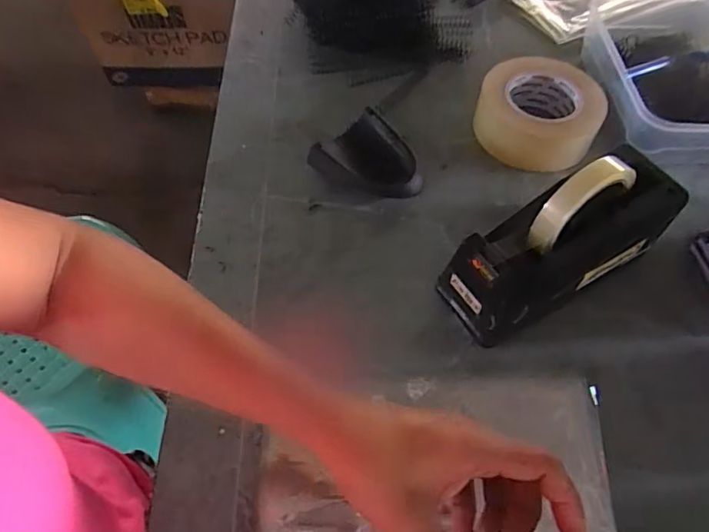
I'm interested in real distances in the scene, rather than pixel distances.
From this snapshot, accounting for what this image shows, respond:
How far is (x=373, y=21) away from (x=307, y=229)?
0.319m

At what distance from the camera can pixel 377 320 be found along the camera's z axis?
48.8 cm

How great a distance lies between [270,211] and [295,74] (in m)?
0.233

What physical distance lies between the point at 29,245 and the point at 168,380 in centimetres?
10.3

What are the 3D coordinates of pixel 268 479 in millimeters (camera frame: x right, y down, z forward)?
(-65, 162, 408)

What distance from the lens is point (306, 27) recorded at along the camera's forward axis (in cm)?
70.6

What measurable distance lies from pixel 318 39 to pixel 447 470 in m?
0.606

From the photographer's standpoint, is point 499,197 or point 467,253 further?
point 499,197

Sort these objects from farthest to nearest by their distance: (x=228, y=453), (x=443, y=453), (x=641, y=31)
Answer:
(x=641, y=31)
(x=228, y=453)
(x=443, y=453)

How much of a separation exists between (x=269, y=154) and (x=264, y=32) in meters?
0.221

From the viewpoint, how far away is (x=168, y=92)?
179.8 centimetres

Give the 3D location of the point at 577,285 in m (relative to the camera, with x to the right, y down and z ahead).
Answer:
(0.193, 0.017, 0.466)

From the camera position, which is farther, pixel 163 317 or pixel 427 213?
pixel 427 213

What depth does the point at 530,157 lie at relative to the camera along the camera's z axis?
588 millimetres

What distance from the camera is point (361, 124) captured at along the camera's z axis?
1.922 feet

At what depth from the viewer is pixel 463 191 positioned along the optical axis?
572 mm

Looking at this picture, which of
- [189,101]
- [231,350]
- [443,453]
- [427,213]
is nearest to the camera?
[443,453]

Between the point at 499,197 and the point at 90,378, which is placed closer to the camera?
the point at 499,197

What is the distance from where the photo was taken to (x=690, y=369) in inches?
18.21

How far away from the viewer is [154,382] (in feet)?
1.015

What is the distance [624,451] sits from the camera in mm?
431

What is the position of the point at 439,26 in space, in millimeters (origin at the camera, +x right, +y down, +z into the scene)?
(111, -312, 702)

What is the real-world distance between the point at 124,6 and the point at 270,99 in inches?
47.73
